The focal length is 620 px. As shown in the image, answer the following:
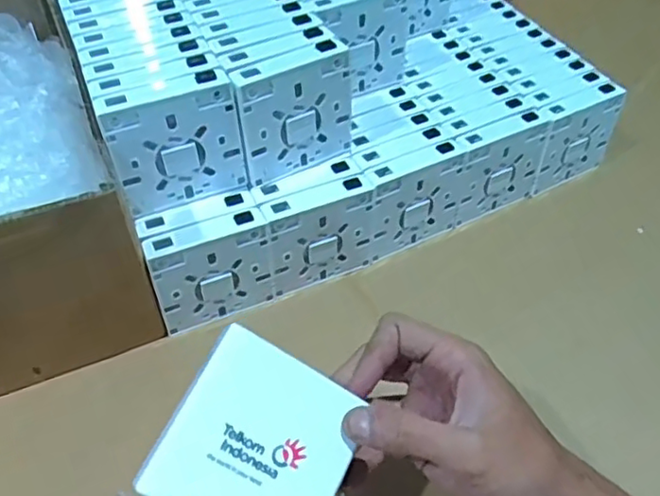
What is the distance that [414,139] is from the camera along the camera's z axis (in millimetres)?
505

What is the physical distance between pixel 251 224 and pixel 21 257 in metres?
0.146

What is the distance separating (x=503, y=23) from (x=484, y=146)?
197 millimetres

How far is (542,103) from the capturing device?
53.3 cm

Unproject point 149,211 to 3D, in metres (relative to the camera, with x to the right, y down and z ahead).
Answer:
(-0.128, -0.026, 0.440)

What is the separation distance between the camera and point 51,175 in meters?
0.442

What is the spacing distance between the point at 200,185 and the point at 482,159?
0.229m

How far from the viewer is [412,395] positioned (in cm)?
34.5

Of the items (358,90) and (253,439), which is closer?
(253,439)

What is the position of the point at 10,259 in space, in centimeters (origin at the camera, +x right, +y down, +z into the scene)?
(-18.9, 0.7, 36.7)

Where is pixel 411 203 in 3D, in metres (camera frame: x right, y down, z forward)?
(0.066, -0.036, 0.500)

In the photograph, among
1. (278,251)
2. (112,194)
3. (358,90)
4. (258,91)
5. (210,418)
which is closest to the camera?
(210,418)

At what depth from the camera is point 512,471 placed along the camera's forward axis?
28.2 centimetres

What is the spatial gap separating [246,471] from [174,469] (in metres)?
0.032

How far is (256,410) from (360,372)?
63 millimetres

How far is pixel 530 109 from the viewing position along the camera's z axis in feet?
1.733

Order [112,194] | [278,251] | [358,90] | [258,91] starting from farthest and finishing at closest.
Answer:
[358,90], [278,251], [258,91], [112,194]

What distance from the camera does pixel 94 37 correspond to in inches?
17.25

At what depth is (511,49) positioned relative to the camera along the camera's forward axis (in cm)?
59.4

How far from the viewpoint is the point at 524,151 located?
0.530 m

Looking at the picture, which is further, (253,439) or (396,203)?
(396,203)

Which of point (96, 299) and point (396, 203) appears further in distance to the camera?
point (396, 203)

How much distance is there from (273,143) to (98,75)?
0.406 feet
